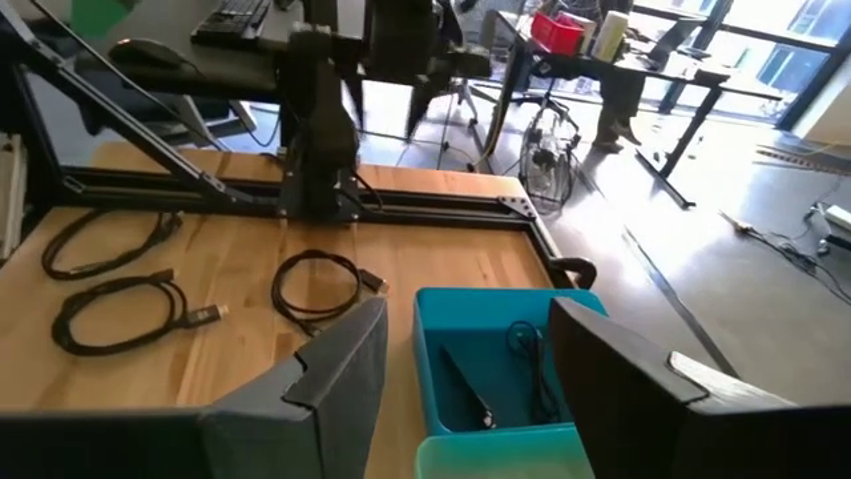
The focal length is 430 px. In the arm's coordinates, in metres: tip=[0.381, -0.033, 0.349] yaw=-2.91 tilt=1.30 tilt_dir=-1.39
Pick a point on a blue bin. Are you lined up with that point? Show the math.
Blue bin: pixel (511, 409)
Spot straight below the gripper: below the picture
Error right in the picture ≈ 0.143 m
Error up in the picture ≈ 0.211 m
Picture right, in the arm's axes = (cos(yaw), sin(yaw)) = (cos(-2.91), sin(-2.91)) = (-0.973, -0.230)
Picture up, in the arm's axes = (-sin(yaw), cos(yaw)) = (0.230, -0.973)
Move = error right × picture right + error up × picture up = 0.143 × (-0.973, -0.230) + 0.211 × (0.230, -0.973) = (-0.091, -0.238) m
New position = tip + move = (0.381, -0.033) + (-0.091, -0.238) = (0.290, -0.271) m
Length of the move = √((-0.091)² + (-0.238)²) = 0.255 m
Lined up (within 0.02 m)? 0.255 ≥ 0.02, so no
